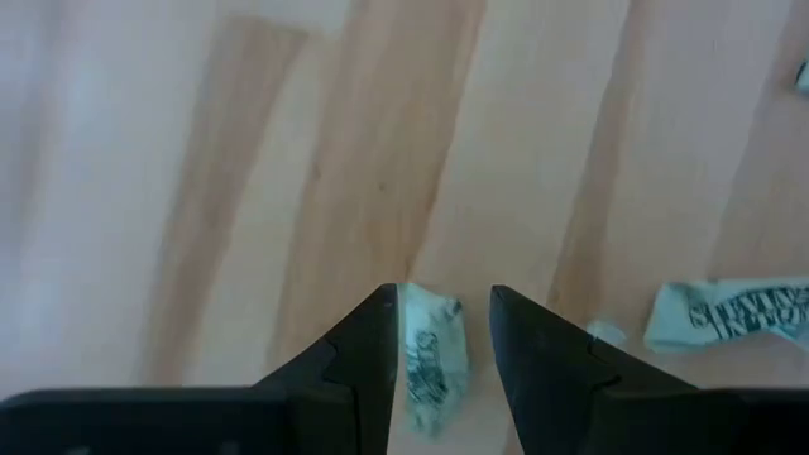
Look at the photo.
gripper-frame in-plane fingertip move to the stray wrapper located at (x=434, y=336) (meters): 0.002 to the left, 0.021 down
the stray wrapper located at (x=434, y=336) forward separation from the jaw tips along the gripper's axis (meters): 0.015
